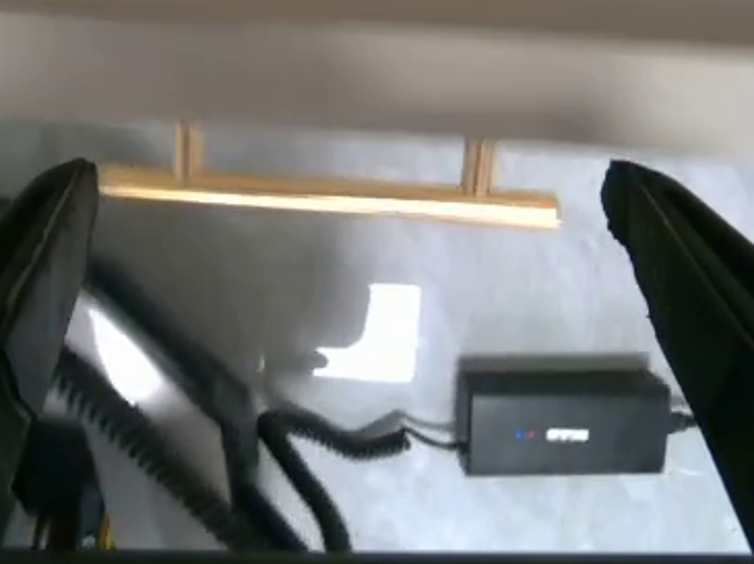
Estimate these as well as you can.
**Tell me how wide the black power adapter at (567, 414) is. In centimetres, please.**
roughly 10.8 cm

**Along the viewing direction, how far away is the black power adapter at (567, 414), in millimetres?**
705 mm.

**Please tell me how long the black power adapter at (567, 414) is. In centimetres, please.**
Around 22.6 cm, longest side.

